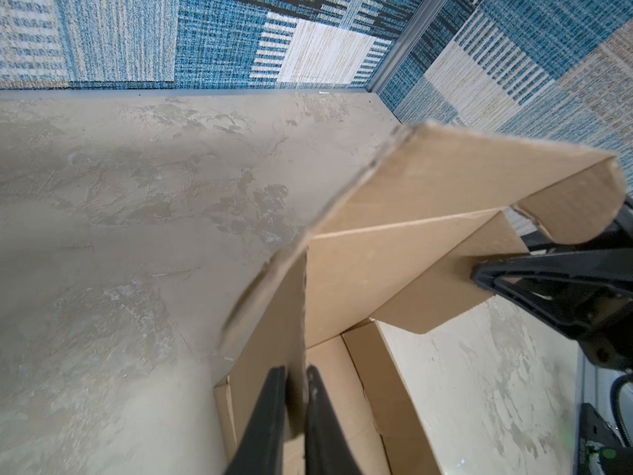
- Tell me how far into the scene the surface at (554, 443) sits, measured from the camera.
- About 425 mm.
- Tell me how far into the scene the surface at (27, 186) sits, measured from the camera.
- About 220 mm.
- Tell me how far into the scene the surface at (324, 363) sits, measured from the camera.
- About 283 mm.
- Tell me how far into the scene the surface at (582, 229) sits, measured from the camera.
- About 168 mm.
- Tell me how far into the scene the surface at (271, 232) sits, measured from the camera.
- About 337 mm.
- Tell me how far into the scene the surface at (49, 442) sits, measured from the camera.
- About 164 mm.
